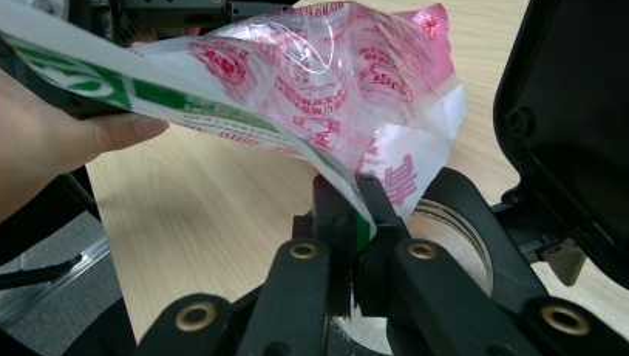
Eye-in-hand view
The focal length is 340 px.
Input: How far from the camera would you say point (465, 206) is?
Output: 12.1 centimeters
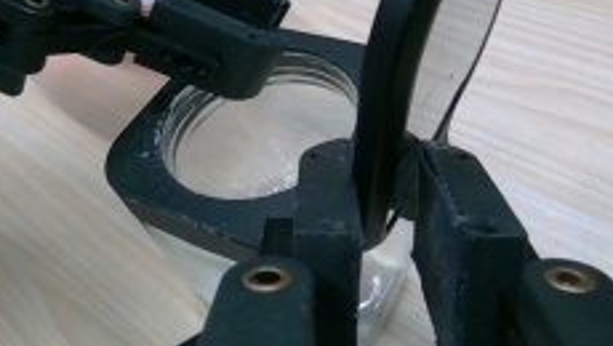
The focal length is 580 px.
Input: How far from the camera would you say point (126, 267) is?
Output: 24.4 centimeters
